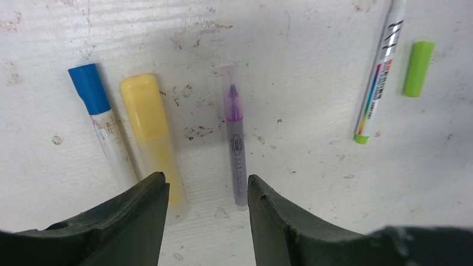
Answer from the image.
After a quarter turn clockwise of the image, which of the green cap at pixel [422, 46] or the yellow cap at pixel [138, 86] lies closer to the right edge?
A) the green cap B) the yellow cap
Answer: A
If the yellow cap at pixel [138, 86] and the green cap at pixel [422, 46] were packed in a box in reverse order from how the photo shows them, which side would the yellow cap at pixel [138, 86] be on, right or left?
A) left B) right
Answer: B
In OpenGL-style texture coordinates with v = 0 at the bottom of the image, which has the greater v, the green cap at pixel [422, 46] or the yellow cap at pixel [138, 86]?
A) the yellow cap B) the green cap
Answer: B
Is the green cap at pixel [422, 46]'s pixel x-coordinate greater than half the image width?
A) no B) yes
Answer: B
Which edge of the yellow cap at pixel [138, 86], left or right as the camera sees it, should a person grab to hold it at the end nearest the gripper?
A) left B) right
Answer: B
